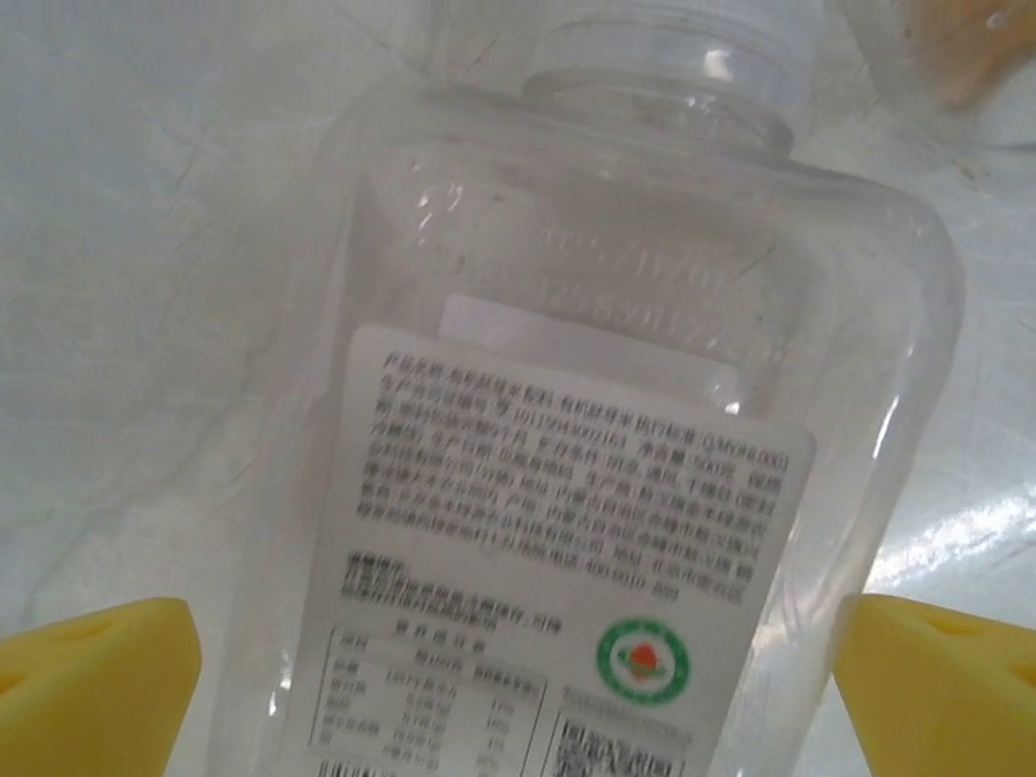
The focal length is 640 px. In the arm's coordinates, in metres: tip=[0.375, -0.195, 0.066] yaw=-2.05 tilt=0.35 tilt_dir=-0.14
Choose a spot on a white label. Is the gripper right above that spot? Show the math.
White label: pixel (552, 543)
Going straight down, the gripper lands at: (514, 631)
Error right in the image ≈ 0.006 m
Error up in the image ≈ 0.017 m
Image right, in the arm's axes = (cos(yaw), sin(yaw)) = (cos(-2.05), sin(-2.05)) = (-0.461, -0.887)
Image up, in the arm's axes = (-sin(yaw), cos(yaw)) = (0.887, -0.461)
Move = error right × image right + error up × image up = 0.006 × (-0.461, -0.887) + 0.017 × (0.887, -0.461) = (0.012, -0.013) m
Goal = tip + move = (0.375, -0.195) + (0.012, -0.013) = (0.387, -0.208) m
Distance to move = √(0.012² + (-0.013)²) = 0.018 m
Lined up (within 0.02 m)? 0.018 < 0.02, so yes
